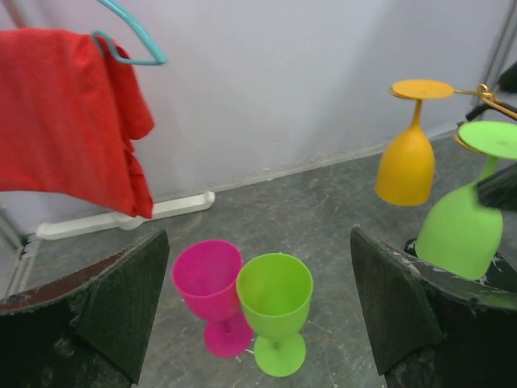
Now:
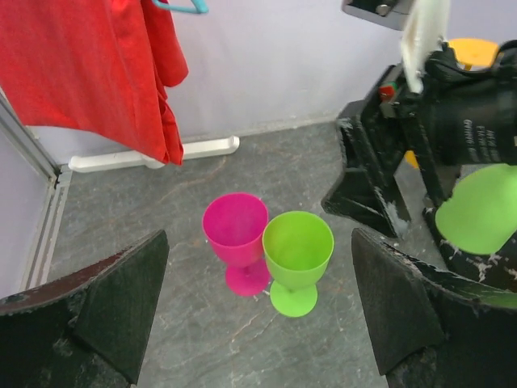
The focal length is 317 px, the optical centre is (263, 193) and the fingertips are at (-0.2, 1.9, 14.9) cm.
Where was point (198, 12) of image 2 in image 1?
[158, 63]
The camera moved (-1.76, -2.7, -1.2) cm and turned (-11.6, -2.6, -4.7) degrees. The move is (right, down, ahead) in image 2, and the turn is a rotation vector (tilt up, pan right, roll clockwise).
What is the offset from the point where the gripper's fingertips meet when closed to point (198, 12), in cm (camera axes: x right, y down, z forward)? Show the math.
In image 1: (158, 63)
Lens distortion: small
With the camera's turn undone = (158, 63) rotated by (11.6, 2.6, 4.7) degrees = (177, -26)
Parallax in y = -26 - 12 = -38 px
Pixels from centre = -26 - 193 = -219 px
Depth = (focal length * move down - pixels from centre * move ahead) / parallax = (317 * (-2.7) - (-219) * (-1.2)) / (-38) = (-855.9 - 262.8) / (-38) = -1118.7 / (-38) = 29.4 cm
Right of the camera ~ -6.1 cm
Down from the camera ~ -17.0 cm
From the fingertips = (right, down, depth) - fingertips = (-6.1, -17.0, 29.4) - (-0.2, 1.9, 14.9) = (-5.9, -18.9, 14.5) cm
If I closed now, would that point be between the fingertips? no
